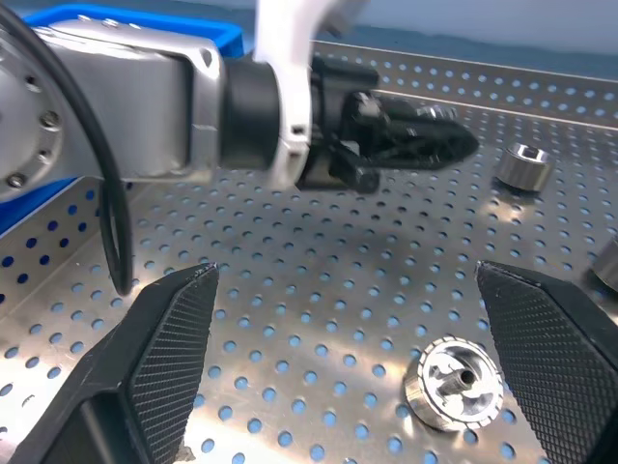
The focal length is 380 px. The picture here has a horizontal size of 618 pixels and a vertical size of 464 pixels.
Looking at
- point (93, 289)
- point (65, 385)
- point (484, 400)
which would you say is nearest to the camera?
point (65, 385)

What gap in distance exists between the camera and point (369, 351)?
0.683ft

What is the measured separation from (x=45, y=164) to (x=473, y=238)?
0.251 meters

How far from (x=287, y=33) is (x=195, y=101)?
4.9 cm

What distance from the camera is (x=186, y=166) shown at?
0.160m

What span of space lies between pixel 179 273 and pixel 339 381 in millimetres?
136

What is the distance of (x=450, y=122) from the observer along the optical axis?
20.6cm

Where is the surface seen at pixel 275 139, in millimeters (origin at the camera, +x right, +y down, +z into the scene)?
(-12, -40, 168)

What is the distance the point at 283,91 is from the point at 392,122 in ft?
0.179

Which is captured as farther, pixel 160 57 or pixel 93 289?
pixel 93 289

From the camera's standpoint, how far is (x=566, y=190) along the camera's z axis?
0.999 feet

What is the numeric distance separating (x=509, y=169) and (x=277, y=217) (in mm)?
184

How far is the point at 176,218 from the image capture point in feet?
0.927

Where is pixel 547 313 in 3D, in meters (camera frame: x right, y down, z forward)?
(0.048, 0.016, 0.074)

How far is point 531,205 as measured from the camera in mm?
292

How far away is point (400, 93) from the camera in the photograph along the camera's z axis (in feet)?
1.371

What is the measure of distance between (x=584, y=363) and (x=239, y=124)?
138mm

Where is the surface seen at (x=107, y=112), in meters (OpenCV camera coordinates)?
(-0.068, -0.041, 0.133)

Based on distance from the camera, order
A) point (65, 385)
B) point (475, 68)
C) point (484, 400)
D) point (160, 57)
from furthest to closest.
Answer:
point (475, 68)
point (484, 400)
point (160, 57)
point (65, 385)

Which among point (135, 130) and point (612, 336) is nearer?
point (612, 336)

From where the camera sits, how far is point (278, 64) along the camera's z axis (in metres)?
0.163

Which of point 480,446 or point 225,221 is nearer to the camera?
point 480,446

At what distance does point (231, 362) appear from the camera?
0.666 ft
